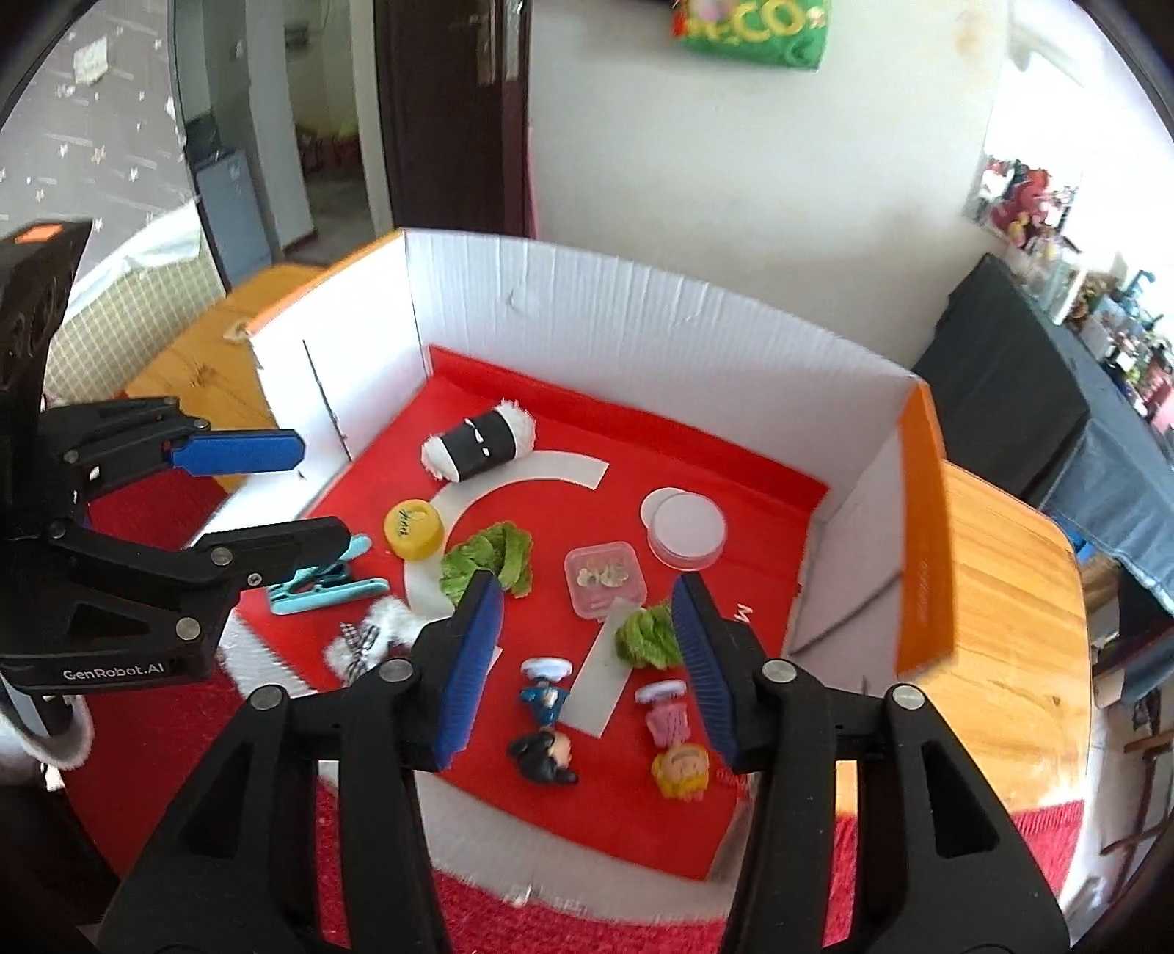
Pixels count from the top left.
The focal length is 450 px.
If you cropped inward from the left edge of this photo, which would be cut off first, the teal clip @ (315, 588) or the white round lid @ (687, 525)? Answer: the teal clip
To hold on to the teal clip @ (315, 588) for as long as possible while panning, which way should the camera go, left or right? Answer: left
